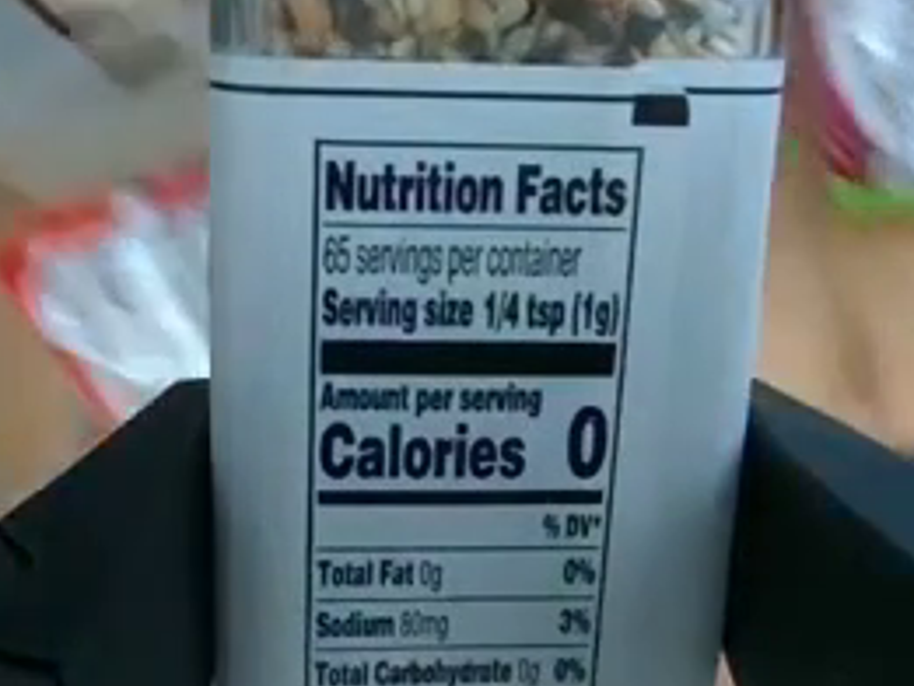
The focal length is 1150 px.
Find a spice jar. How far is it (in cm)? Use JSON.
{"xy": [499, 61], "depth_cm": 7.8}
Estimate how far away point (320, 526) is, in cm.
8.4
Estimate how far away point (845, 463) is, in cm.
8.7
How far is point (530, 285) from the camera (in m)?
0.08
